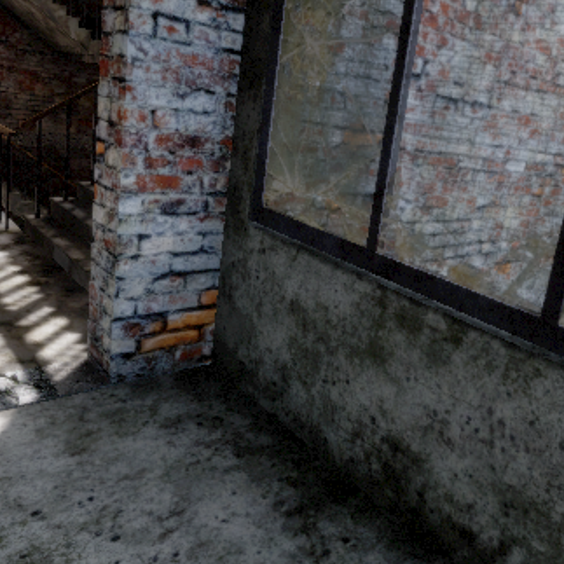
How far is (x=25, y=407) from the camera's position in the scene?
2533 mm

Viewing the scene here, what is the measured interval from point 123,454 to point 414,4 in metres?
1.94

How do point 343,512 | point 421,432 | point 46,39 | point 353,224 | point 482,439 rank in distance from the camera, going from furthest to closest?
1. point 46,39
2. point 353,224
3. point 343,512
4. point 421,432
5. point 482,439

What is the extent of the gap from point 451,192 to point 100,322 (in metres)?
2.42

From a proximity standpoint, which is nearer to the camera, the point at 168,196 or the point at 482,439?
the point at 482,439

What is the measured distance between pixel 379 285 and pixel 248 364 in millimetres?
979

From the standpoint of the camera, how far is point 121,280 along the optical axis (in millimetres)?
2597

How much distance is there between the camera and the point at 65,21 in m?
9.23

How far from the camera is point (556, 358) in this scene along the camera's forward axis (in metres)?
1.49

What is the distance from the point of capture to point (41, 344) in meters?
3.05

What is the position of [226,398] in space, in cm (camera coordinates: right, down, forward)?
(-24, 53, 272)

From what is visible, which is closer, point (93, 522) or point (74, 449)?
point (93, 522)

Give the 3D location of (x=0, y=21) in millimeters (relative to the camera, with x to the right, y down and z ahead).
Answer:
(-5134, -4884, 10824)

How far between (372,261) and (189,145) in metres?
1.07

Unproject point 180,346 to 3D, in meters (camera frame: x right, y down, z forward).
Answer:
(-0.48, 0.30, 2.90)

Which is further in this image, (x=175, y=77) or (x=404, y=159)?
(x=404, y=159)

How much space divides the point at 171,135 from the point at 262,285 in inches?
30.5

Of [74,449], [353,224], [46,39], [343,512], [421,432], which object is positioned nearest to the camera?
[421,432]

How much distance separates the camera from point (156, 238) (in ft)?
8.60

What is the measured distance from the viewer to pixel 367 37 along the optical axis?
293cm

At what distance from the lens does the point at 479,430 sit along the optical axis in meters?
1.70

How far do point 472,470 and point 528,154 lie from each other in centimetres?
329

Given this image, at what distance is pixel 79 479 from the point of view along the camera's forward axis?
7.02 feet
